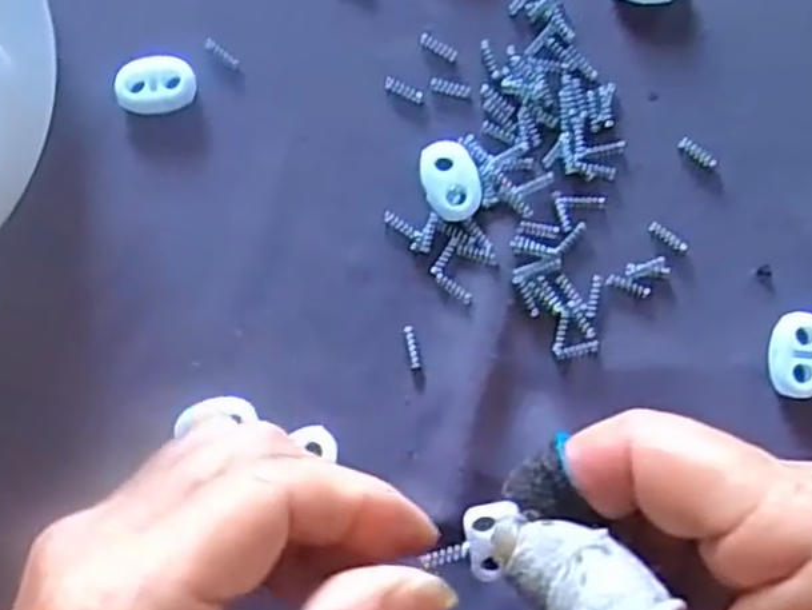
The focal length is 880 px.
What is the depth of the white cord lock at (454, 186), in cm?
24.3
